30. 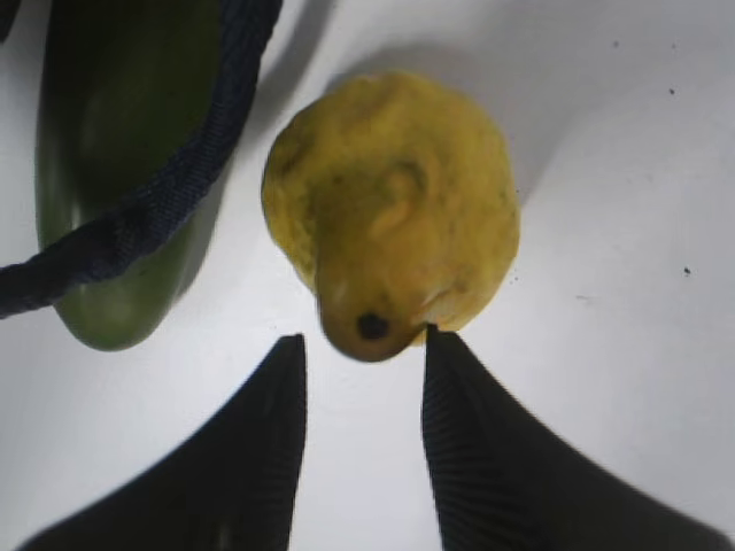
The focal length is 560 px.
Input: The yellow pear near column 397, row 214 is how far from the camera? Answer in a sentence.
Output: It's 12.5 centimeters away.
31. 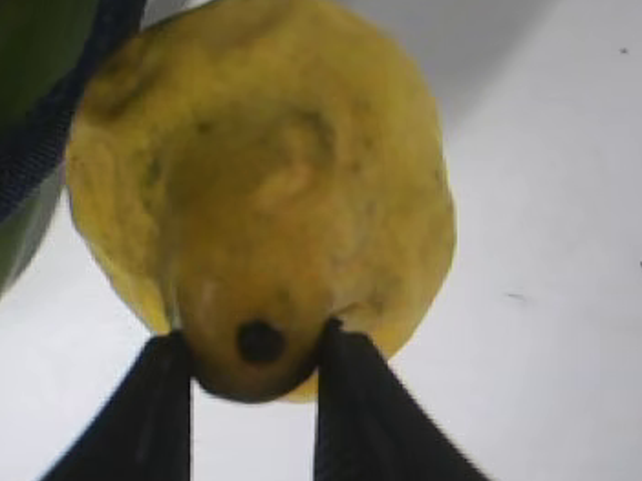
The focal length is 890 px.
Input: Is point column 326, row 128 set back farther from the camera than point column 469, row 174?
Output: No
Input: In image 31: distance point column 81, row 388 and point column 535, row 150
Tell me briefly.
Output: Estimated: 14.3 centimeters.
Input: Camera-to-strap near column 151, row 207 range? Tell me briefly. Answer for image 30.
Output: Roughly 14.1 centimeters from the viewpoint.
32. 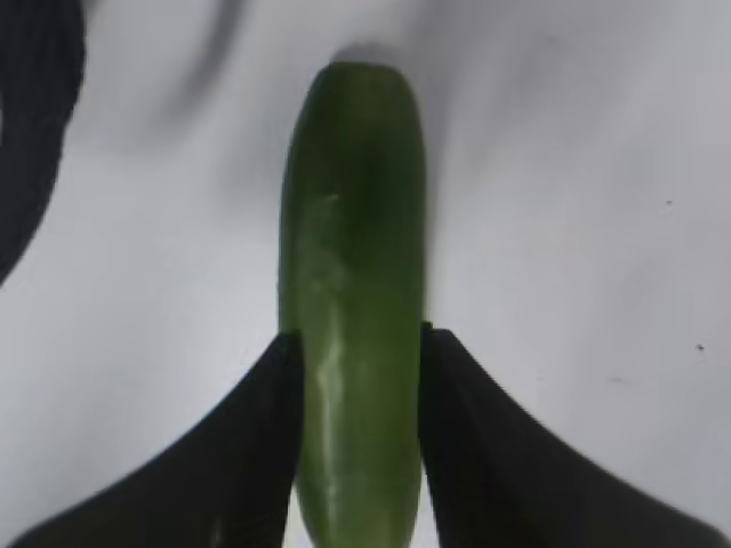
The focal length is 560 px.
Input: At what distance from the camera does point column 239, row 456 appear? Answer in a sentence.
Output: Point column 239, row 456 sits about 7.4 centimeters away.
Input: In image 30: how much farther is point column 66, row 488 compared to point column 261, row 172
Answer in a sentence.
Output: It's 5.1 centimeters farther away.
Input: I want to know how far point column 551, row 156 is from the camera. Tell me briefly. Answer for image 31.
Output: Approximately 23.6 centimeters.
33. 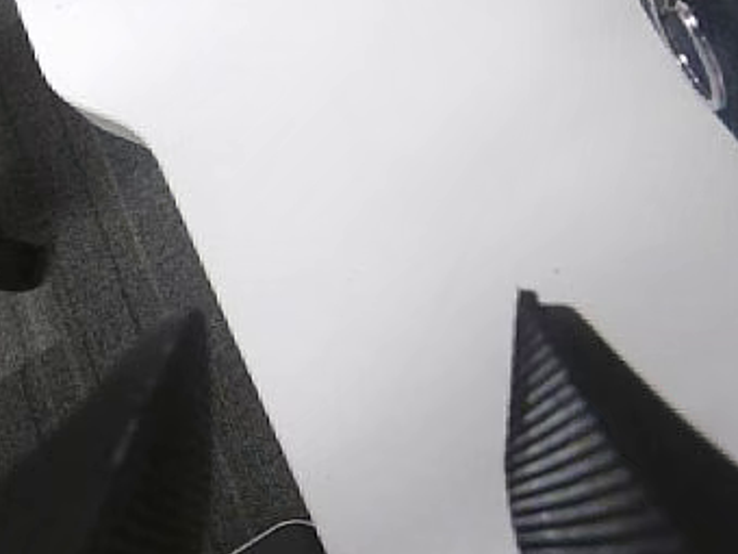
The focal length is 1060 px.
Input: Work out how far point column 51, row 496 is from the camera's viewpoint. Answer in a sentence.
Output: I'd say 8.2 centimeters.
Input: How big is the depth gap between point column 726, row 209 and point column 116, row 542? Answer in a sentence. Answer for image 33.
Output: My estimate is 18.7 centimeters.
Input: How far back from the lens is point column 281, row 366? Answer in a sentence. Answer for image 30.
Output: It's about 10.0 centimeters away.
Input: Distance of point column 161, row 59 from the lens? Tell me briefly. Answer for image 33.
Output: 35.6 centimeters from the camera.
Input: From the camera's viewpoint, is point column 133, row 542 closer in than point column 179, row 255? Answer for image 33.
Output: Yes
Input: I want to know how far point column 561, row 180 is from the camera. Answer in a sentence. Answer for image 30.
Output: I'd estimate 18.0 centimeters.
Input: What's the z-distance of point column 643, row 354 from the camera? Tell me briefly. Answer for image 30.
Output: 19.4 centimeters or so.
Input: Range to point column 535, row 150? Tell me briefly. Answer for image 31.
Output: 23.6 centimeters or so.
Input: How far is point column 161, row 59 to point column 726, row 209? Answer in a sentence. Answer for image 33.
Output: That's roughly 19.1 centimeters.
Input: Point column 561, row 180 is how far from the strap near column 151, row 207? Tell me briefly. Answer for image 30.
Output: Looks like 12.2 centimeters.
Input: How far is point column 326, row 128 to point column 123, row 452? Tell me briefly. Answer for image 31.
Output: About 5.8 centimeters apart.
